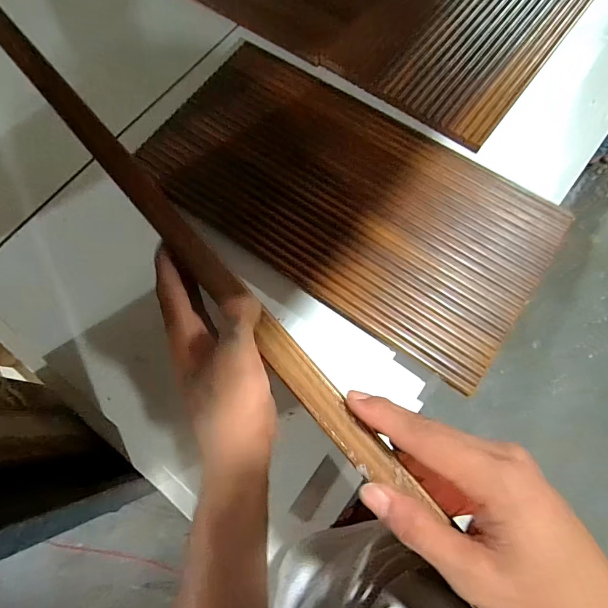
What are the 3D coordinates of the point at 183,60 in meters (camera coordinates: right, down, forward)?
(-0.294, -0.598, 0.918)

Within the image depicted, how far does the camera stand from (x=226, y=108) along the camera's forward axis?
30.53 inches

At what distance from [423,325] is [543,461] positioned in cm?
124.5

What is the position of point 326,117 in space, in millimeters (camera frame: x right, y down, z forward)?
(46, -376, 761)

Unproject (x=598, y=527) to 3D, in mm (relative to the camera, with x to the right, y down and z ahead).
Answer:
(1092, 827, 1410)

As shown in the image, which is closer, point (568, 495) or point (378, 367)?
point (378, 367)

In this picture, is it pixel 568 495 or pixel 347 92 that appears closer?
pixel 347 92

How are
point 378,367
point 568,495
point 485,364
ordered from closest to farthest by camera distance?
point 485,364, point 378,367, point 568,495

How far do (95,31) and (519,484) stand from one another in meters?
1.209

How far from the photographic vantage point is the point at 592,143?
85.3 cm

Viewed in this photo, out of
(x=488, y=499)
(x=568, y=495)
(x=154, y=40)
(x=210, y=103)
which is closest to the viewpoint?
(x=488, y=499)

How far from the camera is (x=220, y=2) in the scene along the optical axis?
962 mm

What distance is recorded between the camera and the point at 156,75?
2.978ft

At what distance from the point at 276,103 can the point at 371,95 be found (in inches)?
7.90

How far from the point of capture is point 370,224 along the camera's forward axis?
0.683 m

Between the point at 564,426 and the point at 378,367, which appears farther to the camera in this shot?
the point at 564,426

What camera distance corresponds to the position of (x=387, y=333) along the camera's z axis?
2.067ft

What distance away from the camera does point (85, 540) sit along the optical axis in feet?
4.288

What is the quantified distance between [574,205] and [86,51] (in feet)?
6.314

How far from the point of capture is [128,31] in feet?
3.038

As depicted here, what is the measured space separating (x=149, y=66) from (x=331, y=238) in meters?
0.667

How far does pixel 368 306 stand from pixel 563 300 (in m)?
1.331

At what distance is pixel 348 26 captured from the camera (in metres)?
0.862
